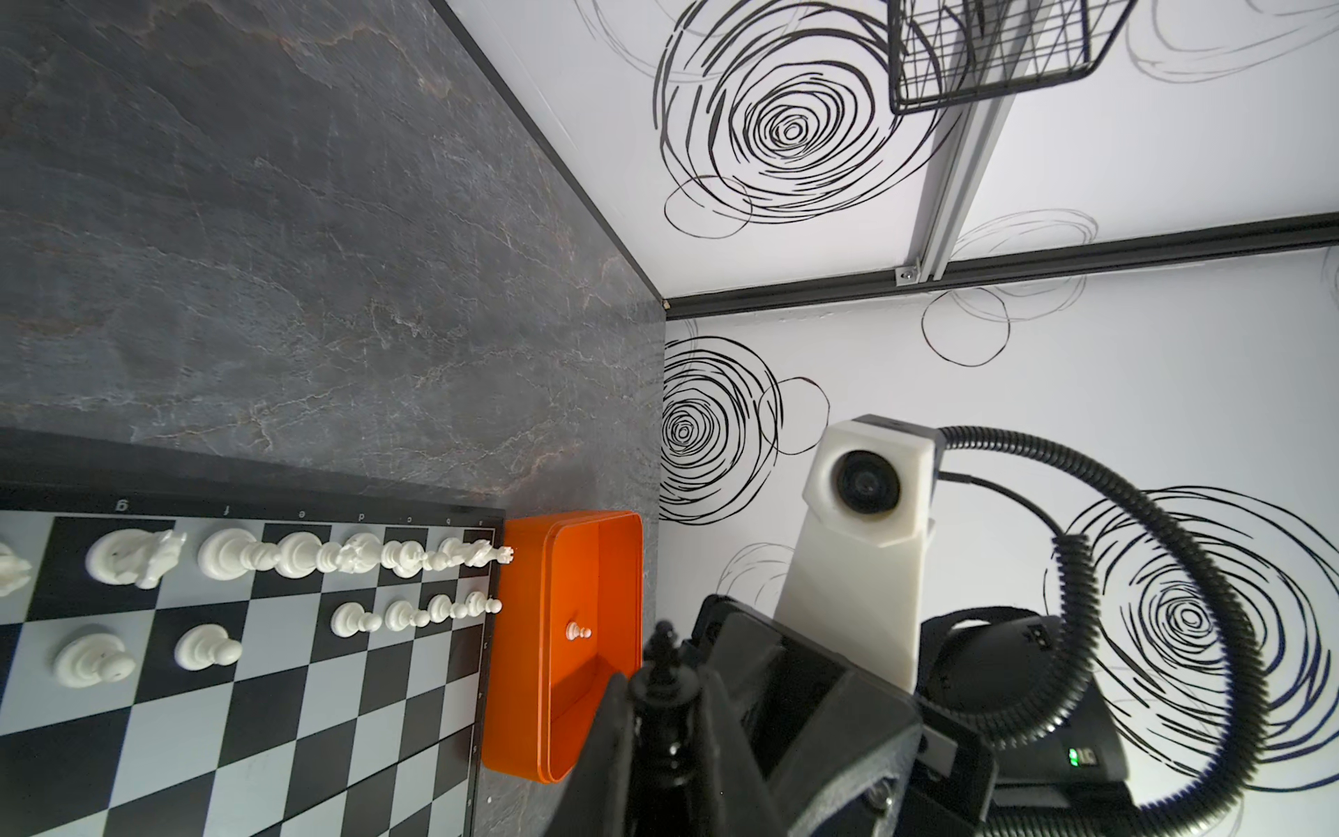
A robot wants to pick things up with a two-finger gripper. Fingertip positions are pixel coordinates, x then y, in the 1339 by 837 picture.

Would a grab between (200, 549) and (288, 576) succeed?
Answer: No

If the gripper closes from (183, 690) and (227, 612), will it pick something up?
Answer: Yes

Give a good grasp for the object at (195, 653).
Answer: [[161, 640], [245, 651]]

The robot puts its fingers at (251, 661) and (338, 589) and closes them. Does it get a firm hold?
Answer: No

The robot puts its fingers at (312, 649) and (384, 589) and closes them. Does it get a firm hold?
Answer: Yes

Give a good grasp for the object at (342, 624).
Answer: [[309, 625], [385, 610]]

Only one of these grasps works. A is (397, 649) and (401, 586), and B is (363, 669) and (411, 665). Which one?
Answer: A

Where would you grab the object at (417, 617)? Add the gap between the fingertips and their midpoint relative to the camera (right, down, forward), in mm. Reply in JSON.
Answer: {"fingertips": [[389, 644], [411, 589]], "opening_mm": 29, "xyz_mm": [-154, 103, 273]}

